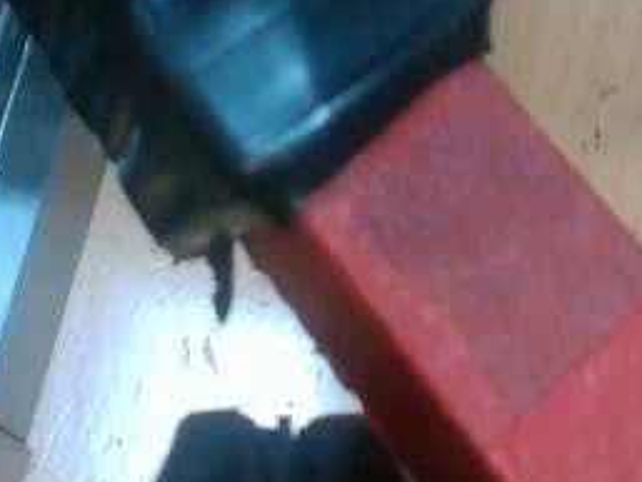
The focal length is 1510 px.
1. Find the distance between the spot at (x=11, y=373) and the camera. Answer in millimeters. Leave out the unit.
250
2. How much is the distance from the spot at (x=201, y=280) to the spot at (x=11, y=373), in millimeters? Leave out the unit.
61
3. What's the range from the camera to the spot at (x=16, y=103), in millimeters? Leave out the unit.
245
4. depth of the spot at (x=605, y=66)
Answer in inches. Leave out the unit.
13.2
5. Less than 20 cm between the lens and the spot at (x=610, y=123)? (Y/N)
N
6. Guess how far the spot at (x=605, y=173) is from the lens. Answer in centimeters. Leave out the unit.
32.9
